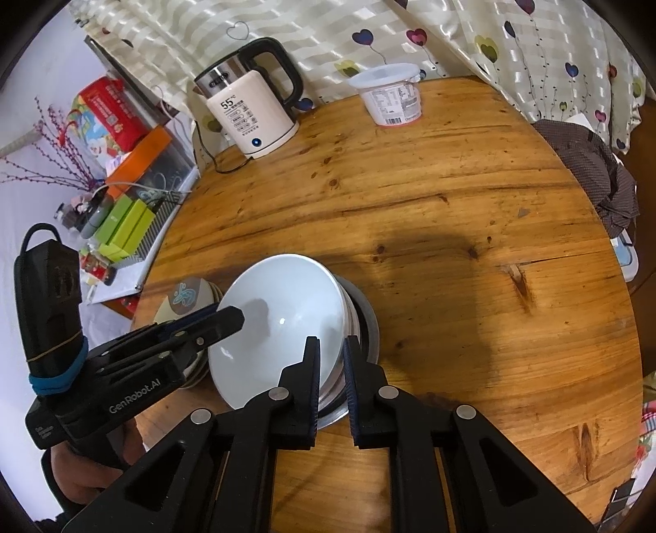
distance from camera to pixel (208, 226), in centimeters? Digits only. 43.0
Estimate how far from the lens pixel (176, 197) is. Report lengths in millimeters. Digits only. 622
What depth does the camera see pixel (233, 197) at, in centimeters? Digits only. 44.1
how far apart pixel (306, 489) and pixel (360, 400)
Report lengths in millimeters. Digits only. 162
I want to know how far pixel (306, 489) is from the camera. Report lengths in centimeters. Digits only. 15.6
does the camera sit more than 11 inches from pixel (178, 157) Yes
